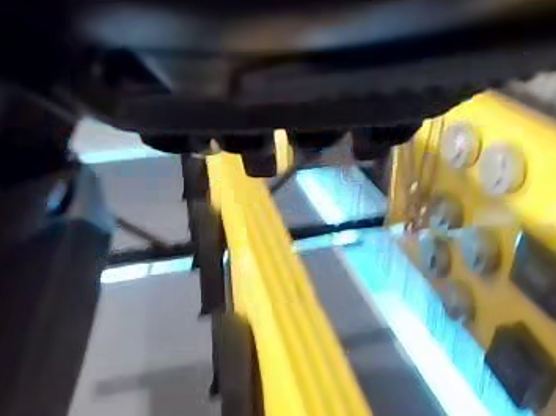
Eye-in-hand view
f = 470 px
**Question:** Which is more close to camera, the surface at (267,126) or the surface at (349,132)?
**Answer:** surface at (267,126)

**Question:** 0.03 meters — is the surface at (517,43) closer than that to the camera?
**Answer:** no

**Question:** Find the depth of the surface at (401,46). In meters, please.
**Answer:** 0.059

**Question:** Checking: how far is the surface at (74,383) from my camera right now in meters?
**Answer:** 0.068

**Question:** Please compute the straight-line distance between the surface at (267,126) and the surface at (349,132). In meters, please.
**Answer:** 0.035

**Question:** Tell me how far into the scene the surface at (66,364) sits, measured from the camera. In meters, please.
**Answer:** 0.062

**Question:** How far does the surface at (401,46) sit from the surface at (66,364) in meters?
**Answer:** 0.060

